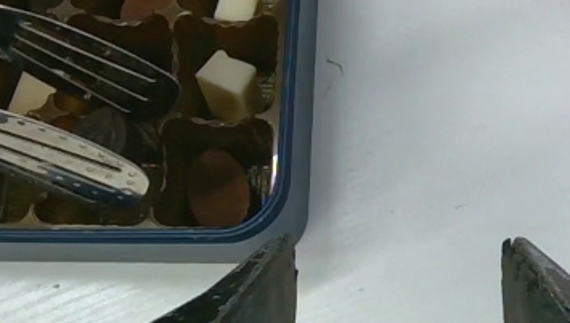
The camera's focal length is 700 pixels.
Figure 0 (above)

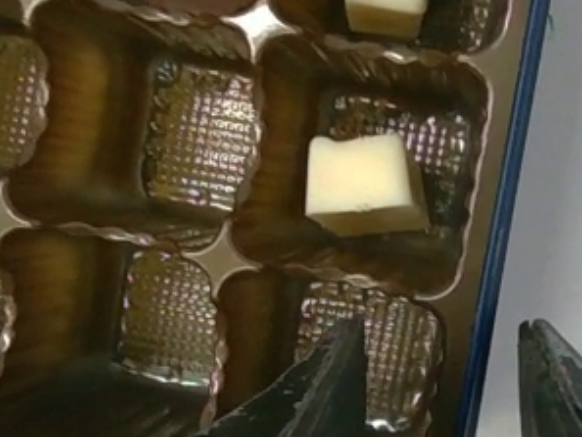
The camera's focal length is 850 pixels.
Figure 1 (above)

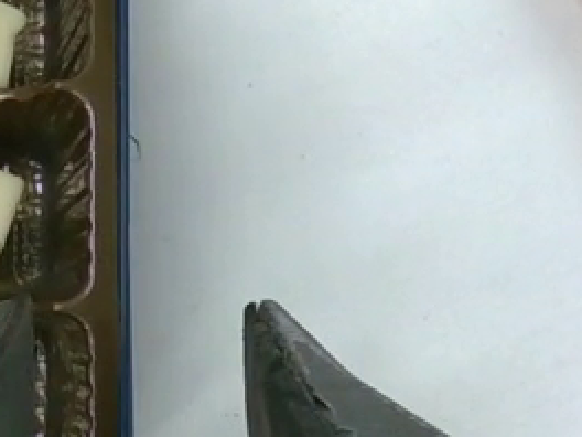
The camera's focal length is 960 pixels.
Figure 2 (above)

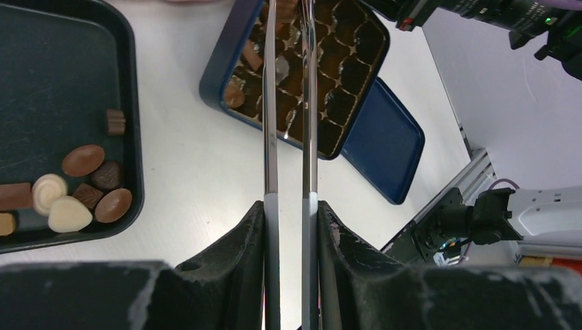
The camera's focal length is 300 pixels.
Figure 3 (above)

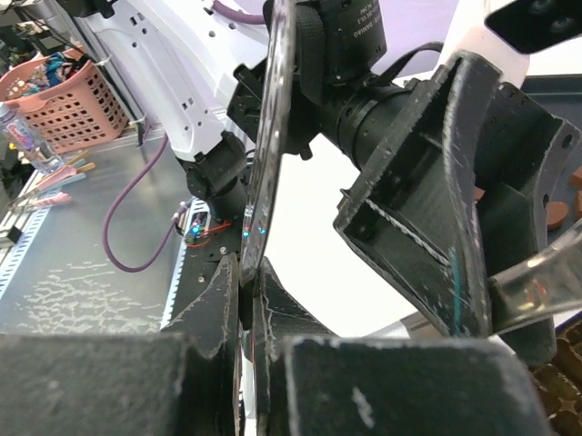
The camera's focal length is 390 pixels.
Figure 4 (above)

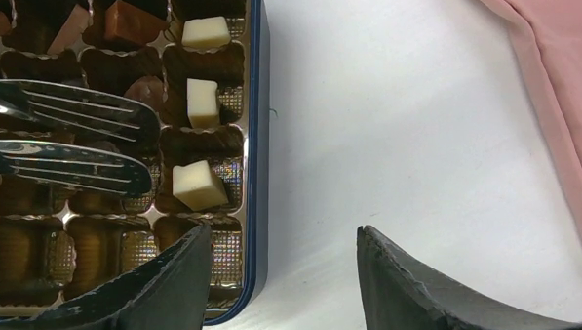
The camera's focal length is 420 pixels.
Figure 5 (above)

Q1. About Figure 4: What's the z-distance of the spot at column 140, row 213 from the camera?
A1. Somewhere near 68.5 centimeters.

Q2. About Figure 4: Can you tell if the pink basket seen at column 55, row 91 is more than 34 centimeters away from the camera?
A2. Yes.

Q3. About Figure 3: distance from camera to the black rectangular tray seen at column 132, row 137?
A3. I'd estimate 30.2 centimeters.

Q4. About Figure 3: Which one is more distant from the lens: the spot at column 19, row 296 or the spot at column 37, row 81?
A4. The spot at column 37, row 81 sits farther back.

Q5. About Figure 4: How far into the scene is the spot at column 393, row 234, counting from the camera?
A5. It's 19.4 centimeters away.

